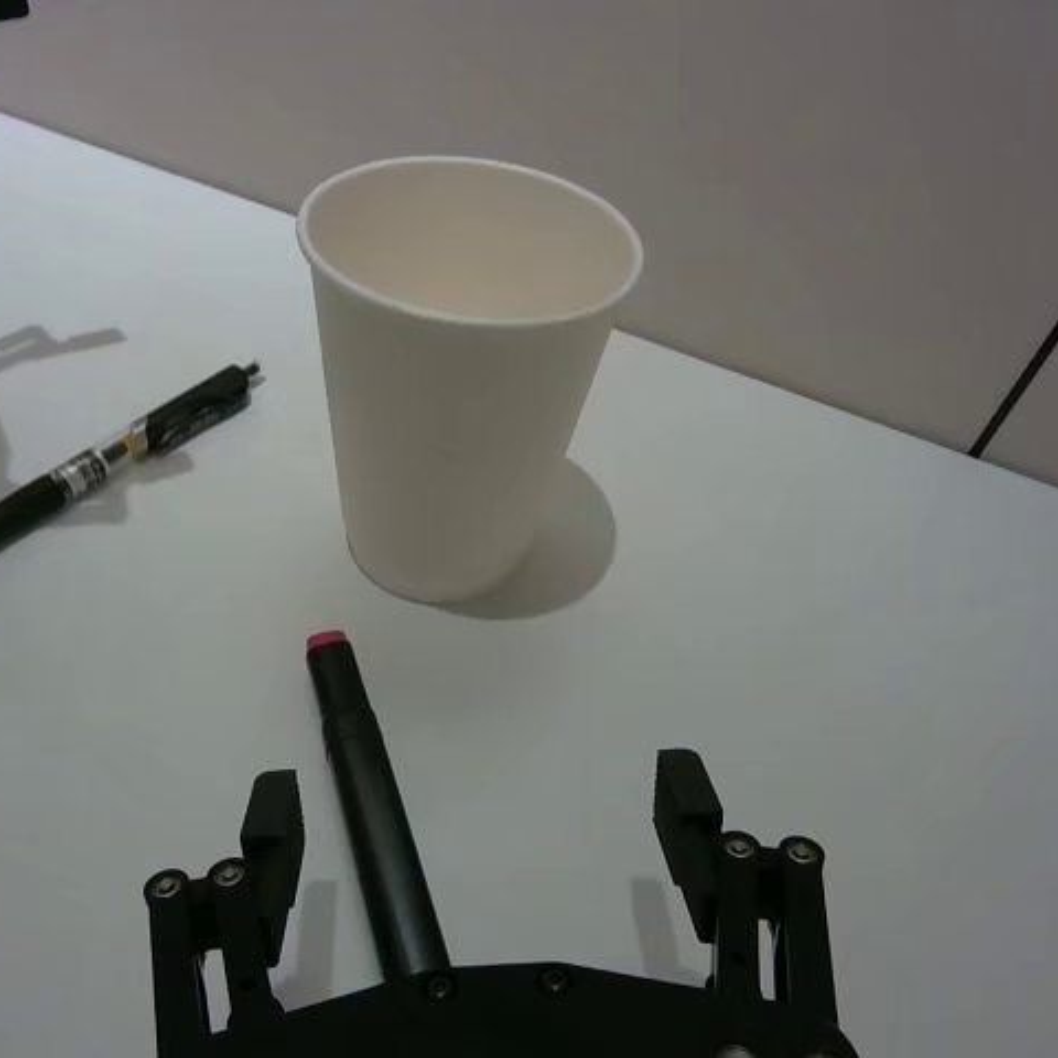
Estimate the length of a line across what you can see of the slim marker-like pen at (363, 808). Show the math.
Actual size ~ 1.5 cm
Edge pixels: (342, 814), (400, 798)
Apparent size = sqrt((400 - 342)**2 + (814 - 798)**2) = 60 px
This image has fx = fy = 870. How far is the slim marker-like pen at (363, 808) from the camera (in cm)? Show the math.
Depth = focal length * actual size / apparent size = 870 * 1.5 / 60 = 21.8 cm
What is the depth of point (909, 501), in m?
0.339
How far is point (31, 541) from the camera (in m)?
0.282
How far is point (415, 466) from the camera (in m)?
0.233
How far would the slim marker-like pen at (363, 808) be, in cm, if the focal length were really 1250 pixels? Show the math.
Depth = focal length * actual size / apparent size = 1250 * 1.5 / 60 = 31.2 cm
